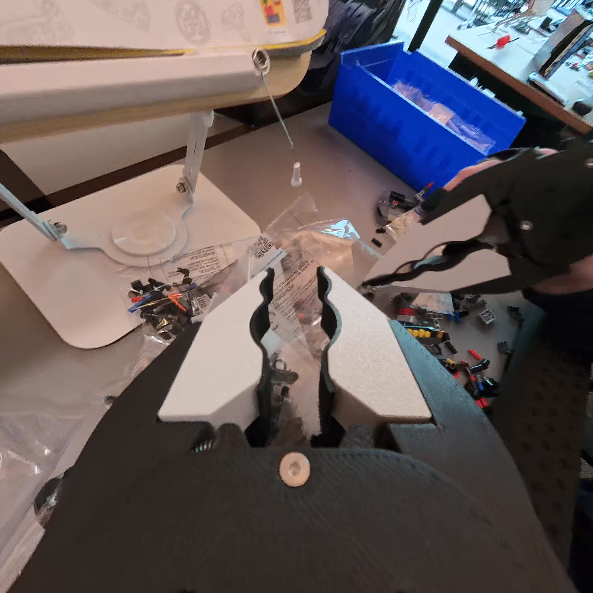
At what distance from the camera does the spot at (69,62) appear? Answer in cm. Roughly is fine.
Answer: I'd estimate 12 centimetres.
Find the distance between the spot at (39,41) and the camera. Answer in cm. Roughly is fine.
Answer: That's 10 centimetres.
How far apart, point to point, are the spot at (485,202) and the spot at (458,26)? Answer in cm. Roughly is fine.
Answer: Just about 541 centimetres.
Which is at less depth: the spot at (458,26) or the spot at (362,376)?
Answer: That would be the spot at (362,376).
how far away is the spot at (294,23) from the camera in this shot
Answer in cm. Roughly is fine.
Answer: The depth is 17 centimetres.
